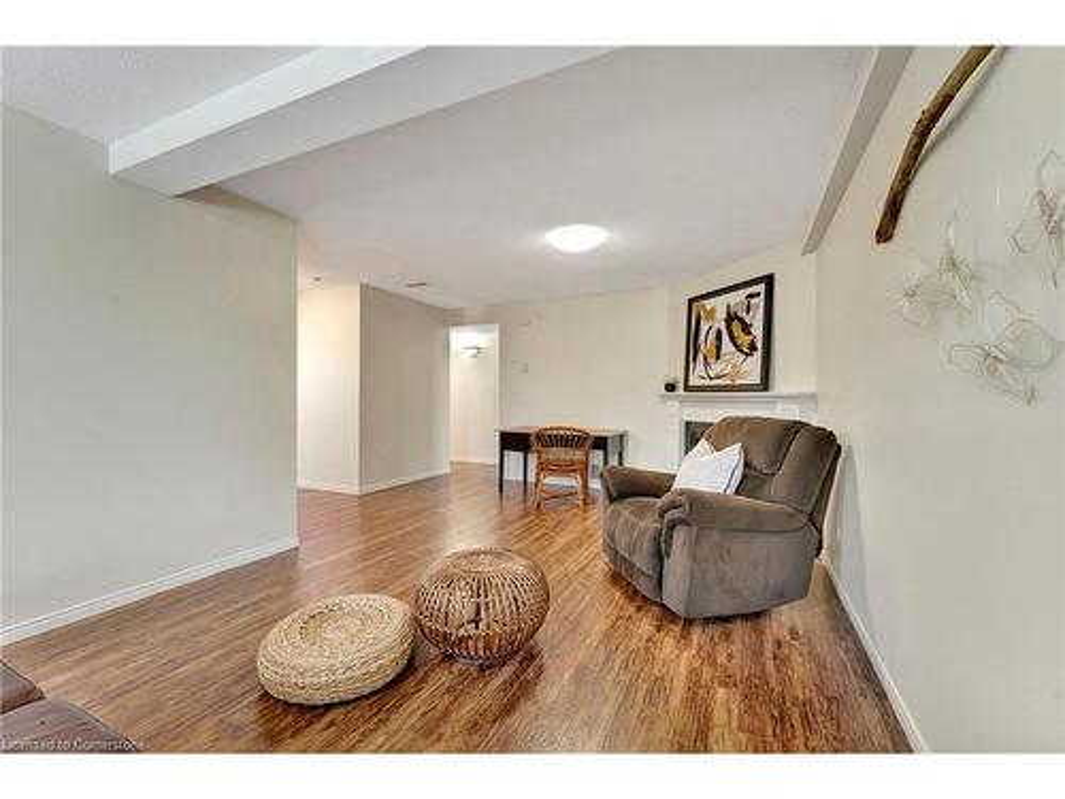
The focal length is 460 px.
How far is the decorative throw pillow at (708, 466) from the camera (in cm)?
244.7
